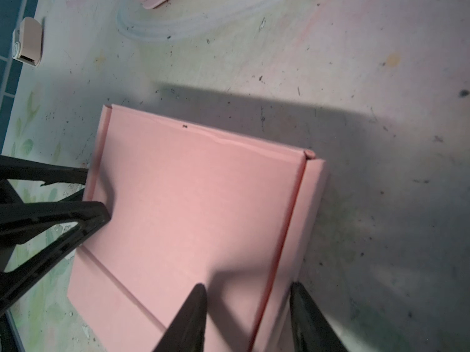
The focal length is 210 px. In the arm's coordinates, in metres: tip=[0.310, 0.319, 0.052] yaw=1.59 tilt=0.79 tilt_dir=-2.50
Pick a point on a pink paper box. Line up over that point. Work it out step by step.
Pink paper box: at (211, 197)
Going straight down, the gripper lands at: (242, 294)
Error right in the image ~ -0.013 m
Error up in the image ~ 0.039 m
Image right, in the arm's axes = (cos(yaw), sin(yaw)) = (cos(1.59), sin(1.59)) = (-0.019, 1.000)
Image up, in the arm's axes = (-sin(yaw), cos(yaw)) = (-1.000, -0.019)
Move = error right * image right + error up * image up = -0.013 * (-0.019, 1.000) + 0.039 * (-1.000, -0.019) = (-0.039, -0.014) m
Goal = tip + move = (0.310, 0.319) + (-0.039, -0.014) = (0.271, 0.305) m
Length of the move = sqrt((-0.039)**2 + (-0.014)**2) = 0.041 m
Lined up to begin with (within 0.02 m)? 0.041 >= 0.02, so no
